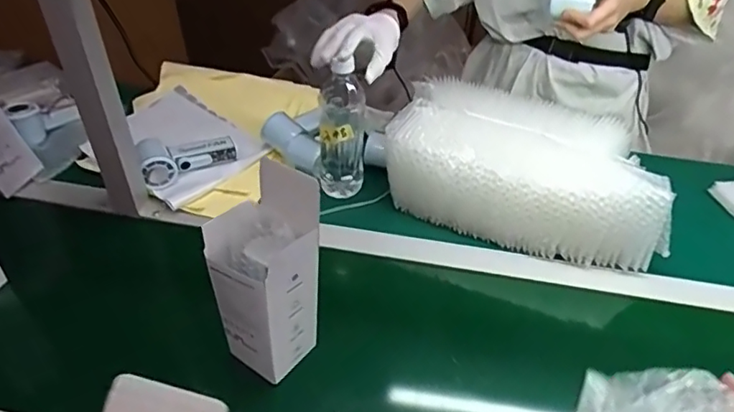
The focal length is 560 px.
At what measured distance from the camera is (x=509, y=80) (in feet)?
3.19

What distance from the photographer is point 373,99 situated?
1.63 meters

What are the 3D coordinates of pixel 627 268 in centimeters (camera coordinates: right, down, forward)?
(34.7, 8.3, 75.0)

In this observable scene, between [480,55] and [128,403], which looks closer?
[128,403]

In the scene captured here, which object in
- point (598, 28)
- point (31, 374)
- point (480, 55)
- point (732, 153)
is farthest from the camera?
point (732, 153)

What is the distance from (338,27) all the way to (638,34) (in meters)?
0.49

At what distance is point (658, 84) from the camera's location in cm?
160.3

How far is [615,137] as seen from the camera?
79.2 cm

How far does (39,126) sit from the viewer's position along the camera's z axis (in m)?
0.93

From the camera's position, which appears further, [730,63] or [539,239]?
[730,63]

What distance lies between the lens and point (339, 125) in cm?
78.8

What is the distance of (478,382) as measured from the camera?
3.493 feet

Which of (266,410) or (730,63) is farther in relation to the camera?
(730,63)

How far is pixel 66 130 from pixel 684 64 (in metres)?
1.57

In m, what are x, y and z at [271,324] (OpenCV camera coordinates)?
(-0.097, 0.121, 0.575)

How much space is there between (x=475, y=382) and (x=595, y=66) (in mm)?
605

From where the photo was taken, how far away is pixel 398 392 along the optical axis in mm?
1061

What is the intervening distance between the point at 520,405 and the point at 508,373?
6.4 cm

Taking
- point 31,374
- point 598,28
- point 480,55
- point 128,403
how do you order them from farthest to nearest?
point 480,55 > point 31,374 > point 598,28 > point 128,403

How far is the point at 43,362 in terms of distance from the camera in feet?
2.88

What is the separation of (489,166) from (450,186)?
0.06 m

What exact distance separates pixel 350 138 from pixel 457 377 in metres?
0.54

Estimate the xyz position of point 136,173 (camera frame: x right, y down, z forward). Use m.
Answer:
(-0.335, -0.047, 0.818)
